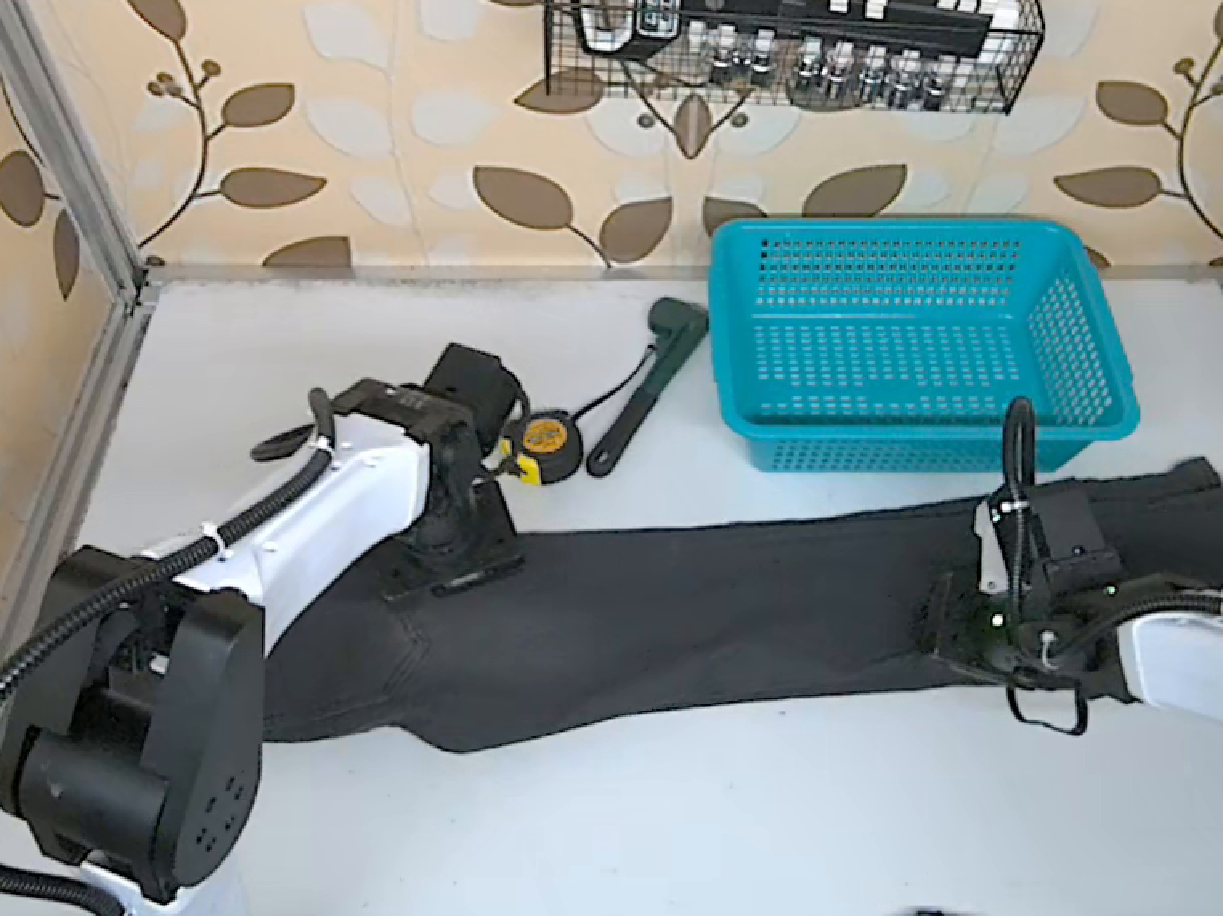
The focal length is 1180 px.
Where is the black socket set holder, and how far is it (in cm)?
(759, 16), 87.2 cm
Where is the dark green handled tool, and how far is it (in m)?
(676, 324), 1.168 m
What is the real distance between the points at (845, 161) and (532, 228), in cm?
32.3
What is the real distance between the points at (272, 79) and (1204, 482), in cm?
92.1
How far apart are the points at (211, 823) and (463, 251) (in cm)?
81.2
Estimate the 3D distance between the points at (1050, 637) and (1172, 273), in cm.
69.1
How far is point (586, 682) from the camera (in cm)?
92.2
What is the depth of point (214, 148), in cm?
115.2
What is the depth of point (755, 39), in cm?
88.6
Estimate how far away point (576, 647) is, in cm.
93.4
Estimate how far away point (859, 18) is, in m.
0.835
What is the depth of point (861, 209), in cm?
120.6
